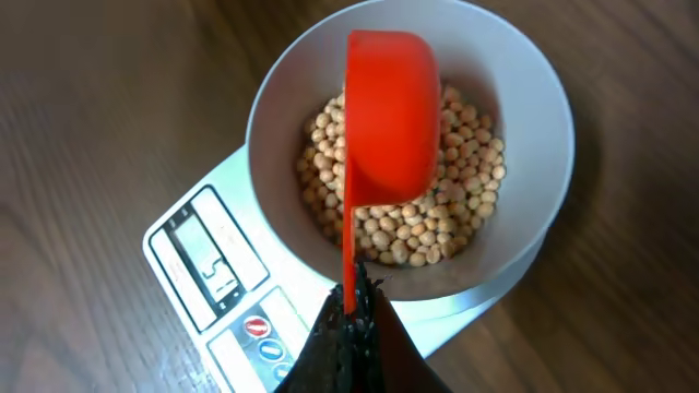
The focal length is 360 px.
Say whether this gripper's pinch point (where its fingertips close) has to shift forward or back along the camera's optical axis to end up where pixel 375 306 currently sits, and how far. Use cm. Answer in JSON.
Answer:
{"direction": "back", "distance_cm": 1.8}

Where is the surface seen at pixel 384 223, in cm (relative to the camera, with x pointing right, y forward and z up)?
(1.7, 15.8, -1.3)

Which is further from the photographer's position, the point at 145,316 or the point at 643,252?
the point at 145,316

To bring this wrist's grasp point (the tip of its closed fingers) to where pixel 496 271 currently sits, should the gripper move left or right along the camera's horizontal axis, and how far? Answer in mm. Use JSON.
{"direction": "right", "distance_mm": 50}

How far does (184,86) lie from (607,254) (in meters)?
0.287

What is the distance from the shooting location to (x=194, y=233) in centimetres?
20.7

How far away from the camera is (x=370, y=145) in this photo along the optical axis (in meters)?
0.105

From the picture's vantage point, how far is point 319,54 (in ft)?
0.506

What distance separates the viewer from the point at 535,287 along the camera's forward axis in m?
0.189

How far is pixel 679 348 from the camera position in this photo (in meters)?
0.173

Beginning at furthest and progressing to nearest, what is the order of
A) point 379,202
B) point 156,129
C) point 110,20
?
point 110,20
point 156,129
point 379,202

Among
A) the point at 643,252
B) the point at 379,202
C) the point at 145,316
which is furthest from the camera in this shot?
the point at 145,316

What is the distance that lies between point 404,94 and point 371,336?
0.230 feet

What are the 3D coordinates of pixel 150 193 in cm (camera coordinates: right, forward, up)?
(-13.3, 23.9, 0.0)

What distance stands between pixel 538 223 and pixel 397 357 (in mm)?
83

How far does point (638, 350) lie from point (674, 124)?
12.5 cm

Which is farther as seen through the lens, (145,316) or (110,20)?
(110,20)

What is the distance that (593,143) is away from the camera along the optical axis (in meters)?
0.200

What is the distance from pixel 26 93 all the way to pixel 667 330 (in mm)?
449

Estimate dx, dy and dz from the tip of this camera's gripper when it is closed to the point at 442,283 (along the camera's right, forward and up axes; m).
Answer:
(0.035, 0.034, 0.003)

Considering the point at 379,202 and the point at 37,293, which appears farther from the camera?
the point at 37,293

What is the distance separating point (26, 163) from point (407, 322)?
0.296 meters

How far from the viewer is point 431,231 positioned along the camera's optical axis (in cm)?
15.9

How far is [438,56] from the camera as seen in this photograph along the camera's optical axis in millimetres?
158

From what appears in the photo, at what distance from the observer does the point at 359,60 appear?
109 mm

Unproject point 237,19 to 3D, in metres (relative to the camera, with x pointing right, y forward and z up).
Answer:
(-0.080, 0.260, 0.129)

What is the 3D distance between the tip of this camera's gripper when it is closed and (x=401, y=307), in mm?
79
